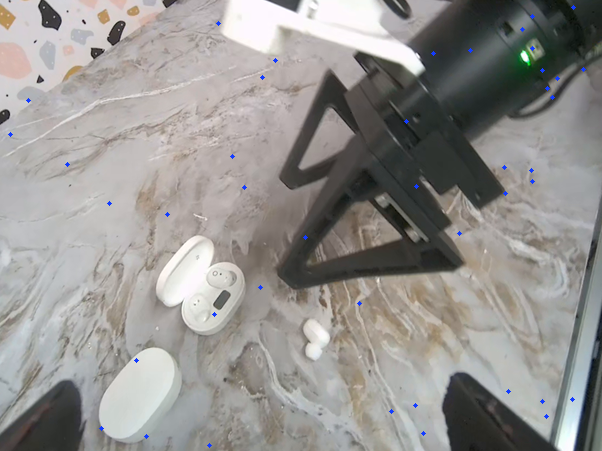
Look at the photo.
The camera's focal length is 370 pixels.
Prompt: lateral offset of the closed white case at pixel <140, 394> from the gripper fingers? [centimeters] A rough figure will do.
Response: Left: 8 cm

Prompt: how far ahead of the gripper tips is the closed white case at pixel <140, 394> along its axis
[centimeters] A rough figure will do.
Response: About 11 cm

